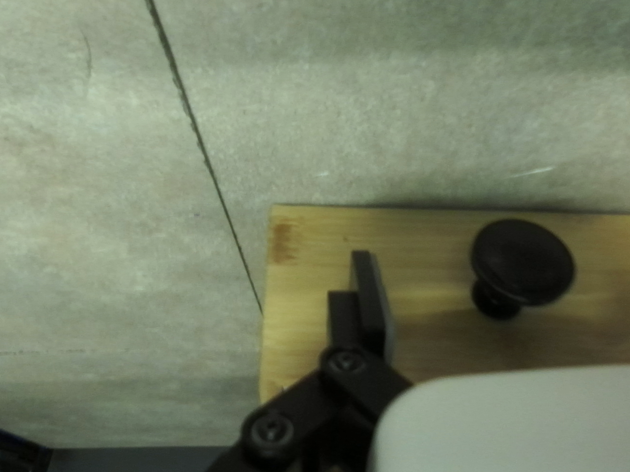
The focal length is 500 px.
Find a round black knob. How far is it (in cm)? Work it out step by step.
Location: (521, 260)
Edge pixels: (473, 270), (574, 268)
Apparent span = √((574 - 473)² + (270 - 268)²) = 101 px
Actual span ≈ 2.9 cm
Distance = focal length × actual span / apparent span = 500 × 2.9 / 101 = 14.4 cm
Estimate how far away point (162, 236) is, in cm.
20.9
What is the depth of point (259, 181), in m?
0.179
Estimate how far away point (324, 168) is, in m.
0.173
